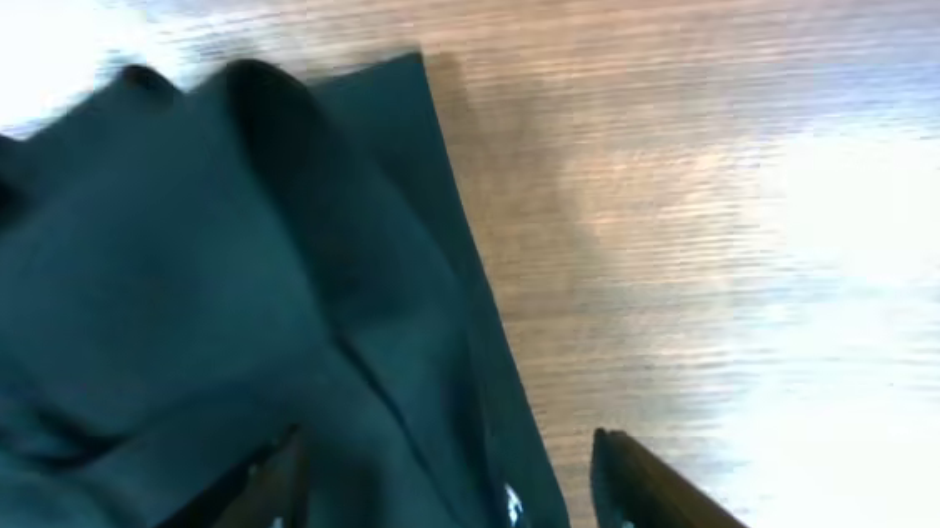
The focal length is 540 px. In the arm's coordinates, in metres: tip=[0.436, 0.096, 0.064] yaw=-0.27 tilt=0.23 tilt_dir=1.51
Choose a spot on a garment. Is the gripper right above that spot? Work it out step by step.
Garment: pixel (212, 288)
Where the gripper would land: (473, 323)
Error right in the picture ≈ -0.080 m
Error up in the picture ≈ 0.009 m
Picture right, in the arm's axes = (cos(yaw), sin(yaw)) = (cos(-0.27), sin(-0.27)) = (0.964, -0.267)
Picture up, in the arm's axes = (-sin(yaw), cos(yaw)) = (0.267, 0.964)
Move = error right × picture right + error up × picture up = -0.080 × (0.964, -0.267) + 0.009 × (0.267, 0.964) = (-0.075, 0.030) m
Target = tip + move = (0.436, 0.096) + (-0.075, 0.030) = (0.361, 0.126) m
Distance to move = √((-0.075)² + 0.030²) = 0.081 m
Lined up (within 0.02 m)? 0.081 ≥ 0.02, so no
